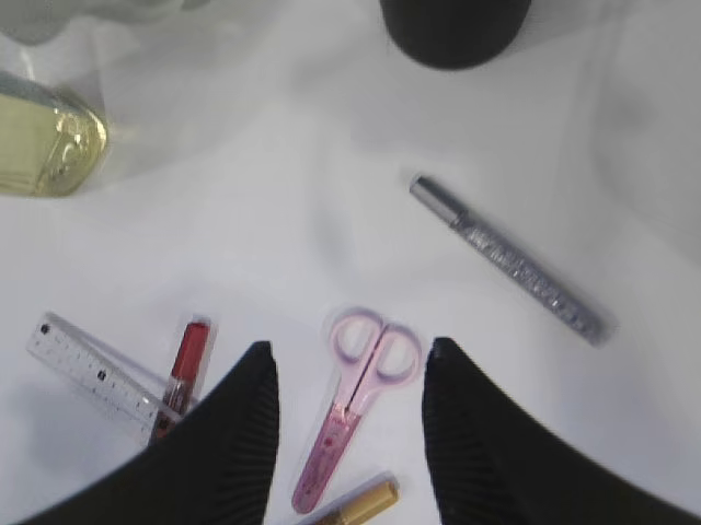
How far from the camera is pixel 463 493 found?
8.8 centimetres

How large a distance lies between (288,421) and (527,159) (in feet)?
0.666

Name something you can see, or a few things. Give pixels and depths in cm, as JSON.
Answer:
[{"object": "pink scissors", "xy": [356, 410], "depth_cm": 30.9}, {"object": "ruler", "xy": [96, 375], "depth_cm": 33.1}, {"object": "silver glue pen", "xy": [506, 261], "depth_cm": 29.0}]

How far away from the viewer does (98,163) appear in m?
0.335

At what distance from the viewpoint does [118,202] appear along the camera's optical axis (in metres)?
0.333

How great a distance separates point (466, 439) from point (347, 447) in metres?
0.245

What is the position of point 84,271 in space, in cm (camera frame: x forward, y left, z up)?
(33.9, 16.8, -1.9)

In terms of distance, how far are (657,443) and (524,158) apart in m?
0.167

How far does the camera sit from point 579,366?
0.956 ft

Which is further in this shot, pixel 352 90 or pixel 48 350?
pixel 48 350

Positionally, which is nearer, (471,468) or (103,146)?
(471,468)

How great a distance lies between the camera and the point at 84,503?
6.3cm

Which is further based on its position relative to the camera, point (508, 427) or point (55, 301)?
point (55, 301)

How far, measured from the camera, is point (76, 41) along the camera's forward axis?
334mm

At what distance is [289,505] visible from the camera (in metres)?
0.319

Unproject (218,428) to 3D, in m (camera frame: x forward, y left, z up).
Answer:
(0.082, 0.020, -0.028)

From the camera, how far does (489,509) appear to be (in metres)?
0.073

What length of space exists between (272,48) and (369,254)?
0.132m
